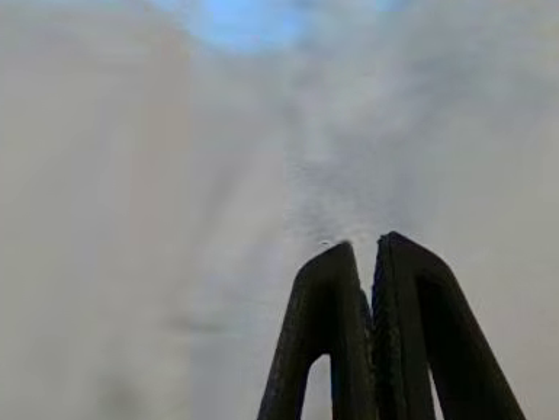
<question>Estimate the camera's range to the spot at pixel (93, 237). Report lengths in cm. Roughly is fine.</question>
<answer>About 51 centimetres</answer>
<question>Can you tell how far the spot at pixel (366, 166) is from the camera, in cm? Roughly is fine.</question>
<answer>About 56 centimetres</answer>
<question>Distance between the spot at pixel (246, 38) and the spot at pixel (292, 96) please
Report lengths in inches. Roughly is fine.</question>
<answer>About 5 inches</answer>
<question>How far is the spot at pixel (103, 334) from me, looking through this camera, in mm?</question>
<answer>About 477 millimetres</answer>
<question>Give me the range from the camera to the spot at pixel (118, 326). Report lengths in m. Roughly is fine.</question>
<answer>About 0.48 metres</answer>
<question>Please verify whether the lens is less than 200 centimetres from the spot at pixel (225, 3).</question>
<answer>Yes</answer>
